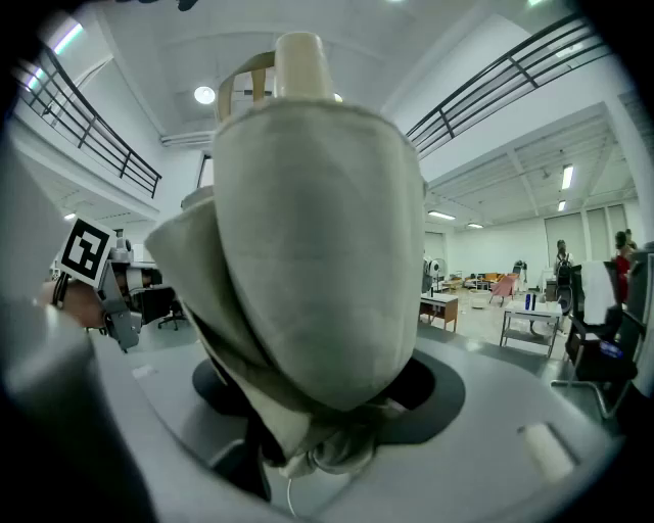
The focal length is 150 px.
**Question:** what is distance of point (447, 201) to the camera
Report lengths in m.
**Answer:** 3.15

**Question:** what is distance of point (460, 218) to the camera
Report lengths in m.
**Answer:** 3.84

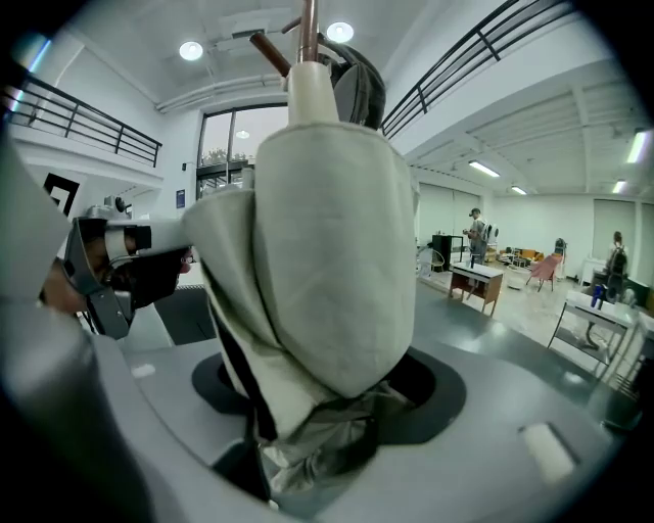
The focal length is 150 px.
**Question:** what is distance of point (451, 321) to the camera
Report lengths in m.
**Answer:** 1.38

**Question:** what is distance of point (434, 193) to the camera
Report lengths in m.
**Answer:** 3.48

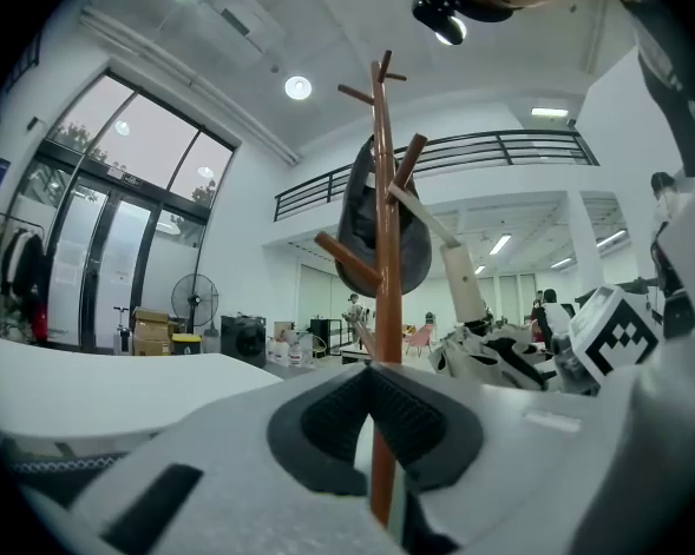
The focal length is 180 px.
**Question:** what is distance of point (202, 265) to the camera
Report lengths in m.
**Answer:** 2.57

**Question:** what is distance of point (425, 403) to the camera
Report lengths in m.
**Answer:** 0.06

